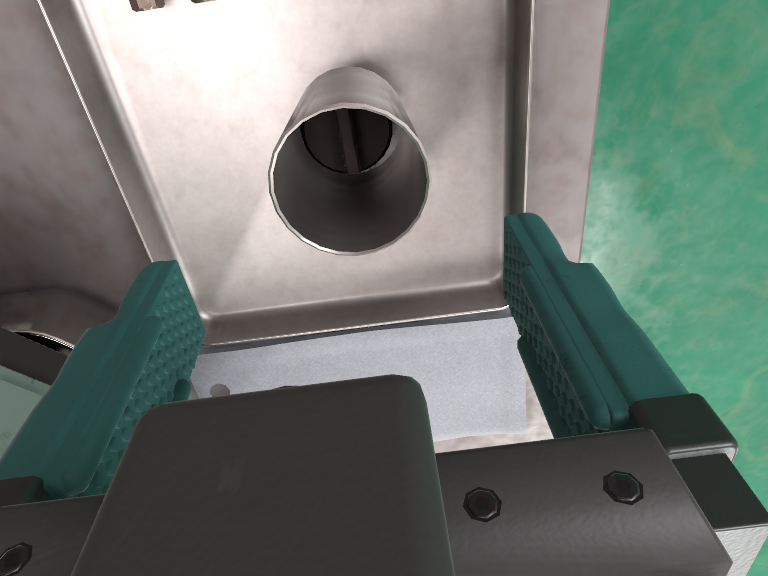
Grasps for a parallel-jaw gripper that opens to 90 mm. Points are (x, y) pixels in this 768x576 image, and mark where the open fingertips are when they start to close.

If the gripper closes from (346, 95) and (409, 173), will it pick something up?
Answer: No

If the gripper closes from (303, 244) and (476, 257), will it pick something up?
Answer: No

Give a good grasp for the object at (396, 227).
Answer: [[252, 155], [447, 164]]

